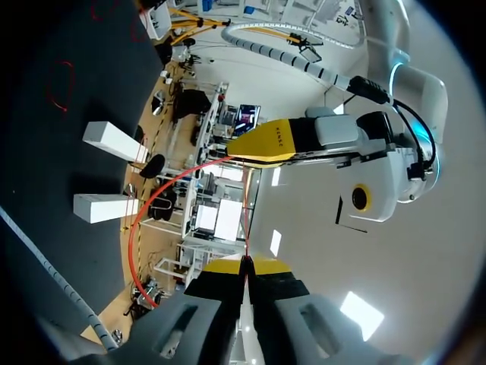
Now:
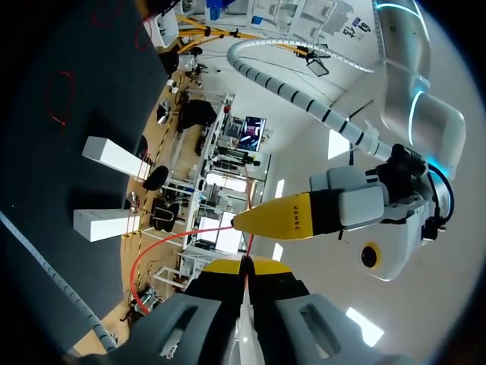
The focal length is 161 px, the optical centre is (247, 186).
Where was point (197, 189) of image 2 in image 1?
[194, 177]
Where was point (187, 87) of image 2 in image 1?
[180, 78]
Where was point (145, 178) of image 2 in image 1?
[142, 165]
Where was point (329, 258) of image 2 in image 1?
[327, 242]
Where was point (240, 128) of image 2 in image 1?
[234, 116]
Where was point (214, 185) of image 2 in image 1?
[210, 174]
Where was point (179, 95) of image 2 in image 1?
[173, 86]
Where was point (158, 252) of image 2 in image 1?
[157, 243]
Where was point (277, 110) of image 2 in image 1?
[271, 97]
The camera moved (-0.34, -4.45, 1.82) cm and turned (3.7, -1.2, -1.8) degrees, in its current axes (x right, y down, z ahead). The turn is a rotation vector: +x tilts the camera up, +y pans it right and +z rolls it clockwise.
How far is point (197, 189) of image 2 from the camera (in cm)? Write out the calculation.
Same point in image 1: (194, 177)
Lens distortion: small
With the camera's turn undone = (194, 177) rotated by (-3.7, 1.2, 1.8) degrees = (198, 186)
Disparity in y = 186 - 189 = -3 px, too small to triangulate
Depth ≈ 203.1 cm
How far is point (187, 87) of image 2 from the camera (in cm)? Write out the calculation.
Same point in image 1: (180, 78)
Lens distortion: too large to triangulate
Depth ≈ 220.8 cm
